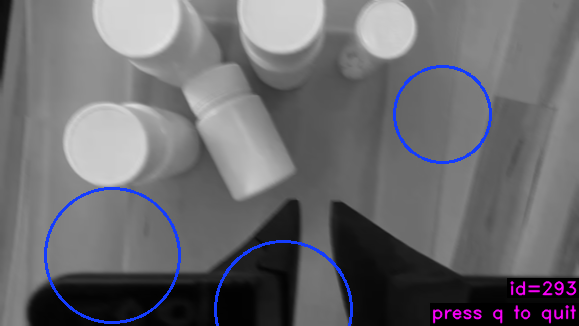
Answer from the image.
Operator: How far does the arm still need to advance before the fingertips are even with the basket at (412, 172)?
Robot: 9.1 centimeters
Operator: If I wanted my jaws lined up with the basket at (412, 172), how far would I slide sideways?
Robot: Right: 7.2 centimeters
